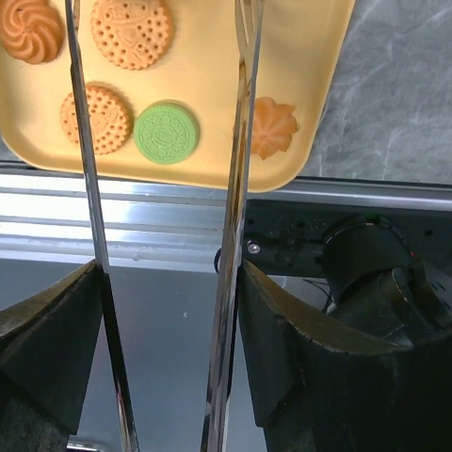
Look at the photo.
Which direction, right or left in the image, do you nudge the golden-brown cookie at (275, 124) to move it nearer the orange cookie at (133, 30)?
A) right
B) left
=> B)
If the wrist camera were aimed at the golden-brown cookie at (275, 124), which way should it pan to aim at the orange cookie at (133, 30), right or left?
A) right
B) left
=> B)
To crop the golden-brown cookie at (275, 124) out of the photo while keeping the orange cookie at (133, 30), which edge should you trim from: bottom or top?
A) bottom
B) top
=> A)
